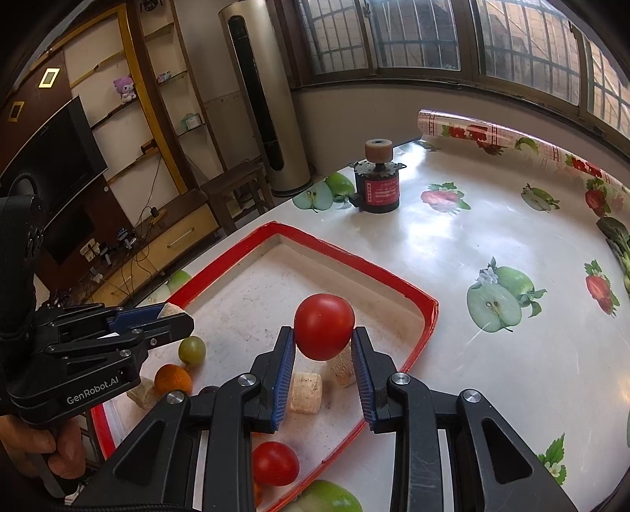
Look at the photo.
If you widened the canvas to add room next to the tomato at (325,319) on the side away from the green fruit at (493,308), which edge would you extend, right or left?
Left
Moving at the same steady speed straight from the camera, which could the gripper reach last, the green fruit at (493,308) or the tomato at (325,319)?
The green fruit
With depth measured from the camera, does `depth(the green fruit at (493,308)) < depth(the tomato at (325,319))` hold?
No
